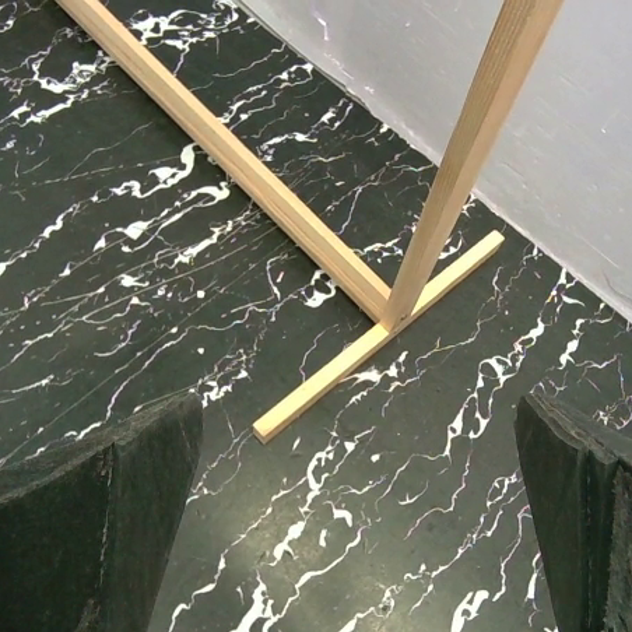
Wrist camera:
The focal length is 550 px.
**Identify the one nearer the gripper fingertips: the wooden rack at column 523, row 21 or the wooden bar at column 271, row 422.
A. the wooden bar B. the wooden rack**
B. the wooden rack

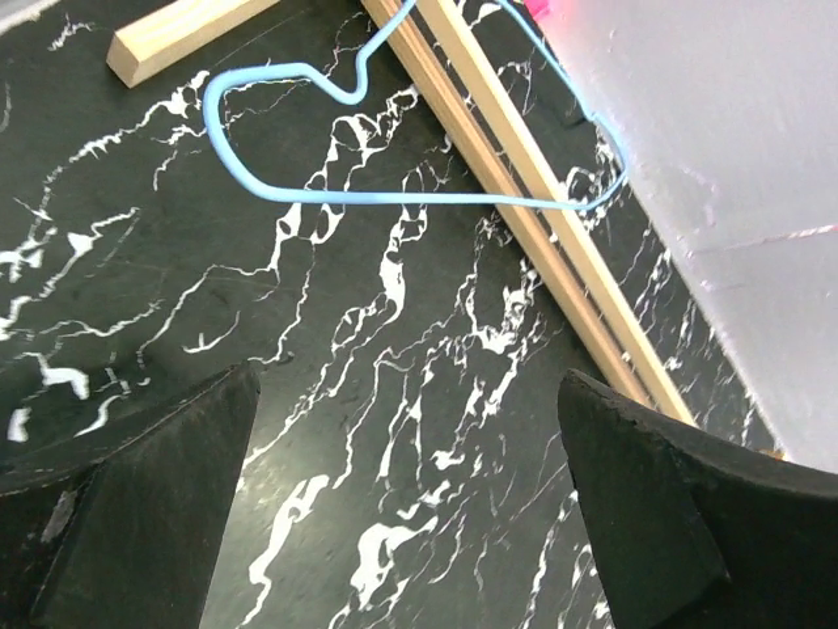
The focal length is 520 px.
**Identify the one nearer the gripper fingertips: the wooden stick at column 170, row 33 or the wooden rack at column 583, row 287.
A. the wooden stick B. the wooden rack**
A. the wooden stick

